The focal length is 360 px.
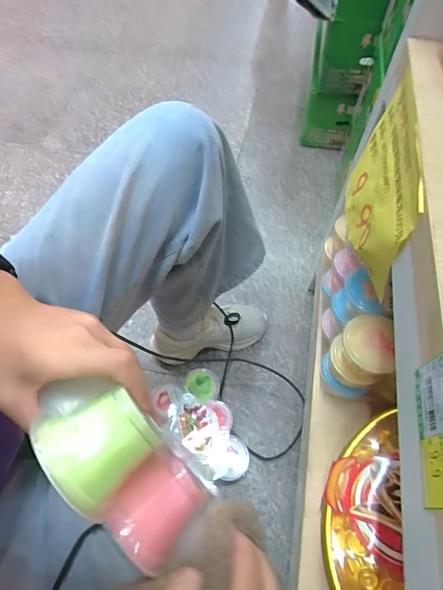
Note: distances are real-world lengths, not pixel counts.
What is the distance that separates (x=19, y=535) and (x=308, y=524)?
1.125 ft

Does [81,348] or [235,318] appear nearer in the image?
[81,348]

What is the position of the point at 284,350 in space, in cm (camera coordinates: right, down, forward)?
(13.5, 11.9, 77.6)

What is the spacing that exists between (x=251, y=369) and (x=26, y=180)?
32.60 inches

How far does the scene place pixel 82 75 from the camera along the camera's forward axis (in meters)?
1.280

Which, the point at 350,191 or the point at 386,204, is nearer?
the point at 386,204

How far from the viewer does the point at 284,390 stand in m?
0.726

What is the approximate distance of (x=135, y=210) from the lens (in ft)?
1.290

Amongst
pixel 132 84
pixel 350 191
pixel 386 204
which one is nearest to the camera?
pixel 386 204

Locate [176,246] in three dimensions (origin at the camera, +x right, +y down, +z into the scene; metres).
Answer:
(-0.056, -0.060, 0.443)

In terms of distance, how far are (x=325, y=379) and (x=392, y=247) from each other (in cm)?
28.0

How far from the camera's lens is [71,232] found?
391 millimetres

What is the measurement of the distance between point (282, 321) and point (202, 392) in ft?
0.847

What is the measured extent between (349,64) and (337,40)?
65 millimetres

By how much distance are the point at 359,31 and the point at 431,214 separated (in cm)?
80.6

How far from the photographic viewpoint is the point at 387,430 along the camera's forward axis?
1.459 feet

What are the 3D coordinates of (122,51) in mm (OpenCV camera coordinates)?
(-387, -948, 1398)

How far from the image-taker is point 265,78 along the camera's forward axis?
133.9 cm

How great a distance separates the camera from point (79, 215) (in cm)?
39.1

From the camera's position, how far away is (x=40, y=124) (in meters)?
1.155

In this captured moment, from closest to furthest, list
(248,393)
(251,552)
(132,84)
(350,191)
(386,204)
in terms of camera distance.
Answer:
(251,552), (386,204), (350,191), (248,393), (132,84)

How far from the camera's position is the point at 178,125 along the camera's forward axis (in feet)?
1.235

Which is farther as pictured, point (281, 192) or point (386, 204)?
point (281, 192)
